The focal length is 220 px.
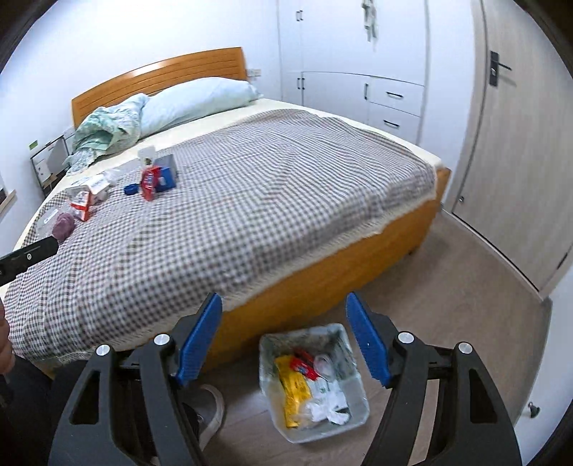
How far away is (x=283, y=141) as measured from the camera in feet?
2.213

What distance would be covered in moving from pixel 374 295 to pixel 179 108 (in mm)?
1497

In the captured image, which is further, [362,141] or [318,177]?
[362,141]

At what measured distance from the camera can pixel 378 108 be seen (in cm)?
117.9

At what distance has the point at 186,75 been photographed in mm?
1443

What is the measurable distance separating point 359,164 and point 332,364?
0.537m

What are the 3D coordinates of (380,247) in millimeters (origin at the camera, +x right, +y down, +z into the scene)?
(268, 27, 582)

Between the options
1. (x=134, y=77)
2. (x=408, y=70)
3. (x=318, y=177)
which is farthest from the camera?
(x=134, y=77)

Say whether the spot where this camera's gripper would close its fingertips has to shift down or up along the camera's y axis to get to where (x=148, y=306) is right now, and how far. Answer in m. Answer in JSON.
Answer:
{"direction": "down", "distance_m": 0.071}

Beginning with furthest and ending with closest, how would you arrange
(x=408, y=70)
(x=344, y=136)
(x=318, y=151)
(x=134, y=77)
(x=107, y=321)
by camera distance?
1. (x=134, y=77)
2. (x=408, y=70)
3. (x=344, y=136)
4. (x=318, y=151)
5. (x=107, y=321)

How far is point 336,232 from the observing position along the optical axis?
412 mm

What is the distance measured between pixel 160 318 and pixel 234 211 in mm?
230

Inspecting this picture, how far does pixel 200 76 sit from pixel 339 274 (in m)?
2.065

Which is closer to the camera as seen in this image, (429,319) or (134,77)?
(429,319)

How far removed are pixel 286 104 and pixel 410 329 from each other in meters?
1.455

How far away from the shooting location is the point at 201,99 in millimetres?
1168

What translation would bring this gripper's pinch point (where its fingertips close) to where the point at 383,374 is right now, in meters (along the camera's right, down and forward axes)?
(0.039, 0.018, -0.059)

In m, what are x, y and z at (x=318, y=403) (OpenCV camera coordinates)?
(0.088, 0.428, 0.451)

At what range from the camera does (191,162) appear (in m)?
0.614

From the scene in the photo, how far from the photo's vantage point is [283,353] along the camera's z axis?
56.4 centimetres

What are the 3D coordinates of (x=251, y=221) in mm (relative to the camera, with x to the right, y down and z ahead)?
(-56, -29, 369)

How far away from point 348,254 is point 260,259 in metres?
0.231

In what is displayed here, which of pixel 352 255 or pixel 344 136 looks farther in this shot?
pixel 344 136

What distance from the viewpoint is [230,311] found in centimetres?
38.6

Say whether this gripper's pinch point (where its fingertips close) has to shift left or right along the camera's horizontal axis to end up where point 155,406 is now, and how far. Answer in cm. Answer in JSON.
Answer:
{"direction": "left", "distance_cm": 4.2}

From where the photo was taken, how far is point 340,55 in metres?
1.187

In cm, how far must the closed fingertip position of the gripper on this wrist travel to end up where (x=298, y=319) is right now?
50.6
